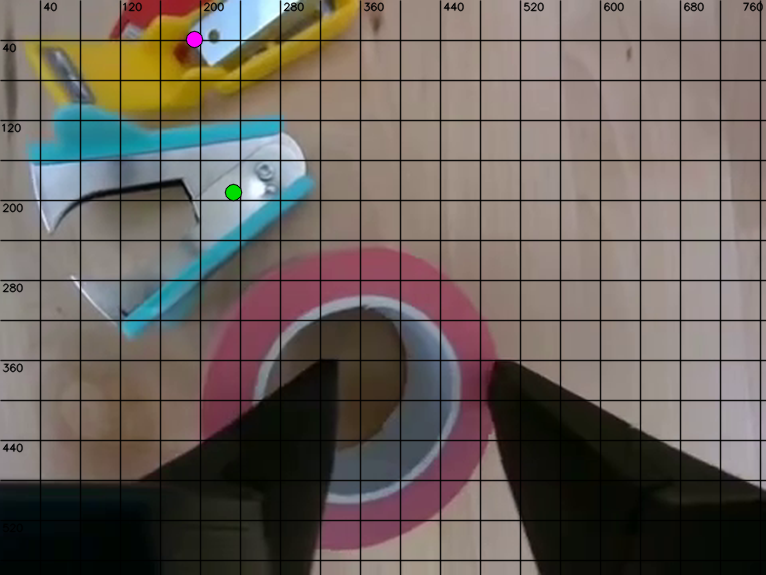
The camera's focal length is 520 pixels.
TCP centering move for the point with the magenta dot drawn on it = Left: 2 inches and up: 3 inches
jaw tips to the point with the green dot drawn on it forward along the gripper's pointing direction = 1 inch
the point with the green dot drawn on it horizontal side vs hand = Left
